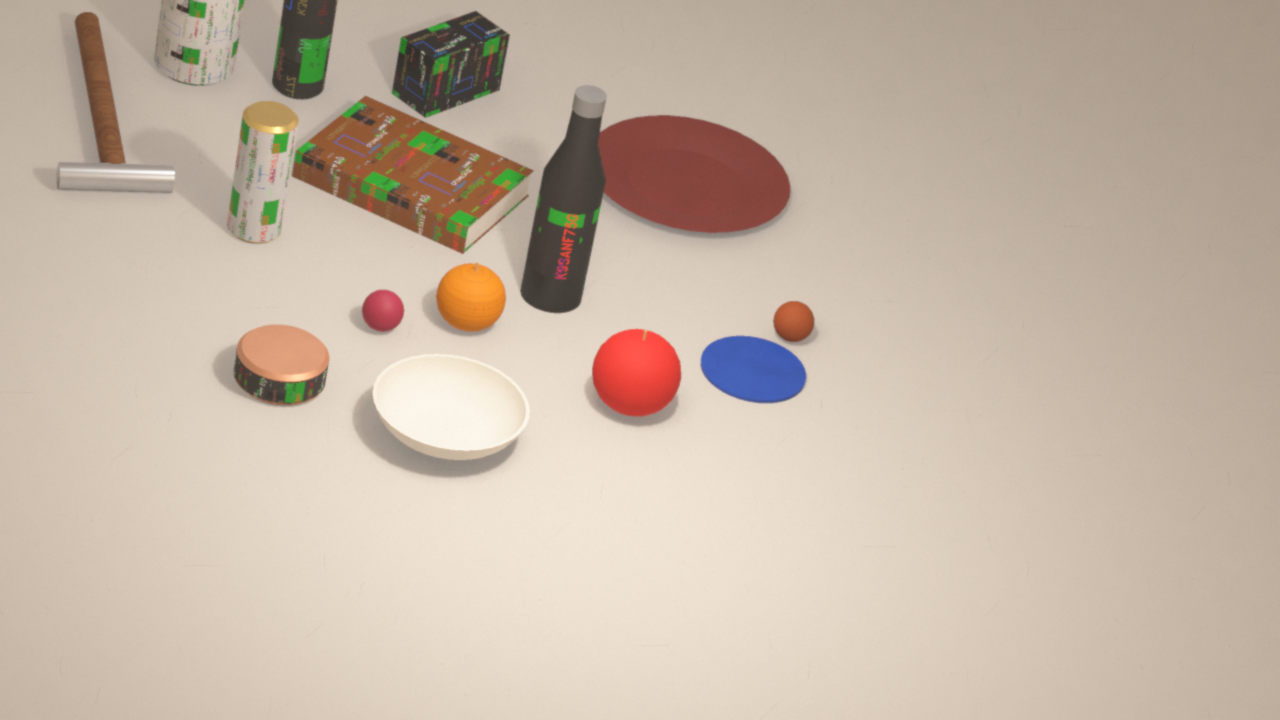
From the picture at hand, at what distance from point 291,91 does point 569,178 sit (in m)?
0.42

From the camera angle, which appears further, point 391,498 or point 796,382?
point 796,382

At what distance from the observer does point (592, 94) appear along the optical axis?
3.96m

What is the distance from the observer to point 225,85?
4.29 metres

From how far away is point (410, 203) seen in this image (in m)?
4.13

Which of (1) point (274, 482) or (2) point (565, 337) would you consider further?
(2) point (565, 337)

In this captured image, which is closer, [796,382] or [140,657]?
[140,657]

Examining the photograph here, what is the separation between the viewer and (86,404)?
12.567 ft

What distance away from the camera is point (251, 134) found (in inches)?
157.80

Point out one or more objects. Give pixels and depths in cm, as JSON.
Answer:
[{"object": "can", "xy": [281, 364], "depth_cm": 387.1}, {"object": "box", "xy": [450, 64], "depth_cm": 429.0}]

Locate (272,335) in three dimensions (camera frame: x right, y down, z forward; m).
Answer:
(-0.336, -0.022, 3.905)

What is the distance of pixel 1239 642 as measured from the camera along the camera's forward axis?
3844 mm

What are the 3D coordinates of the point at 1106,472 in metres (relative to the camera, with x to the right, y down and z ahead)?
(0.440, 0.106, 4.020)

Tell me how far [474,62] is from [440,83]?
46mm

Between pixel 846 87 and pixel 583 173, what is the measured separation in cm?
59.0

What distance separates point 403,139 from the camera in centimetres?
421.4

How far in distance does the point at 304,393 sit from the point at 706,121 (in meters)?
0.68

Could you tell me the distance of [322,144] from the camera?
4.18m
